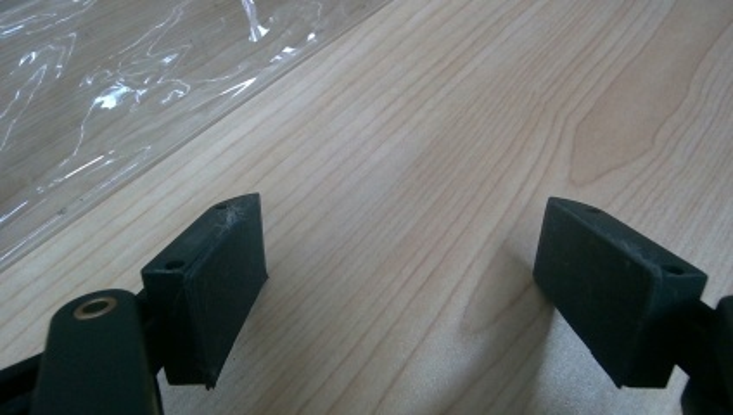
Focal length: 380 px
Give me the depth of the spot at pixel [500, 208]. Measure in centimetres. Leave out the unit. 11.5
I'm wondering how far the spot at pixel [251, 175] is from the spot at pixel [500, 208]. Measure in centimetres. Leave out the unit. 7.8
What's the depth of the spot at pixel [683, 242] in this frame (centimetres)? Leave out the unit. 11.0
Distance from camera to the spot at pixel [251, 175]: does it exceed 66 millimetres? yes
